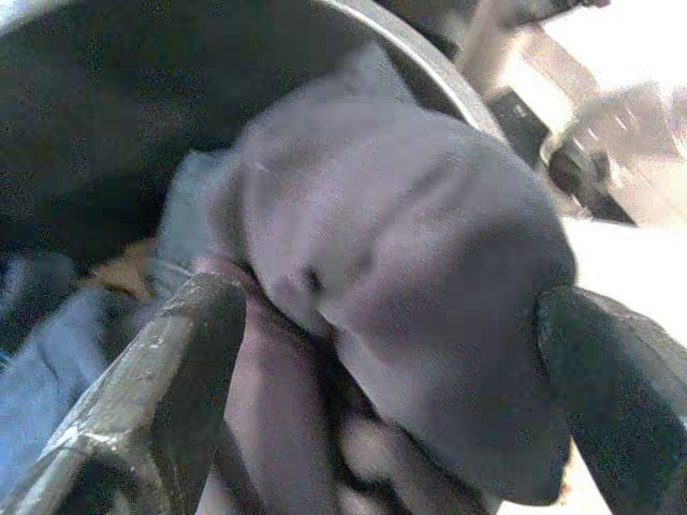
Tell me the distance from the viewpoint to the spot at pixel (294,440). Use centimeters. Its depth is about 12.1 cm.
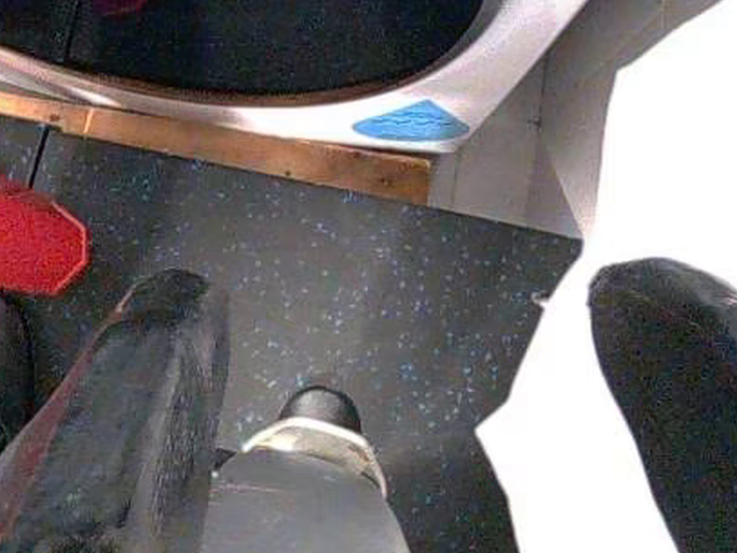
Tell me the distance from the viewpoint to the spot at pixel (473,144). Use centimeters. Its depth is about 83.2 cm.
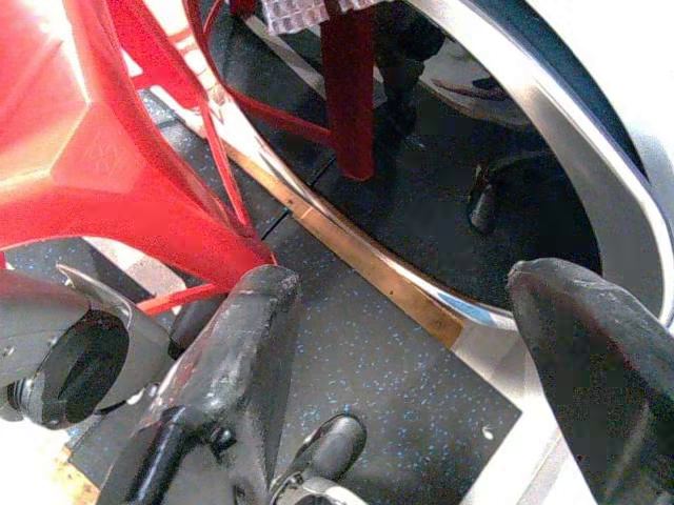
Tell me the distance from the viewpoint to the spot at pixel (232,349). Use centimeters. Its depth is about 6.3 cm.
